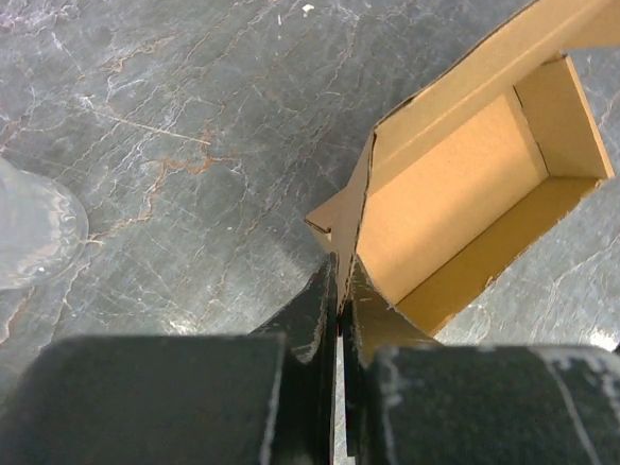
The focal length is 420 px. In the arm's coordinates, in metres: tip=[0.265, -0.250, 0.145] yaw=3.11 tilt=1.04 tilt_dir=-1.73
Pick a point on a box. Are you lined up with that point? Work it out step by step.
Box: pixel (478, 165)
Where the gripper would land if lowered vertically: (301, 271)
Error right in the image ≈ 0.123 m
Error up in the image ≈ 0.074 m
Image right, in the arm's axes = (cos(yaw), sin(yaw)) = (cos(3.11), sin(3.11)) = (-1.000, 0.032)
Image up, in the arm's axes = (-sin(yaw), cos(yaw)) = (-0.032, -1.000)
Move = error right × image right + error up × image up = 0.123 × (-1.000, 0.032) + 0.074 × (-0.032, -1.000) = (-0.125, -0.070) m
Goal = tip + move = (0.265, -0.250) + (-0.125, -0.070) = (0.140, -0.320) m
Distance to move = √((-0.125)² + (-0.070)²) = 0.143 m
Lined up (within 0.02 m)? 0.143 ≥ 0.02, so no
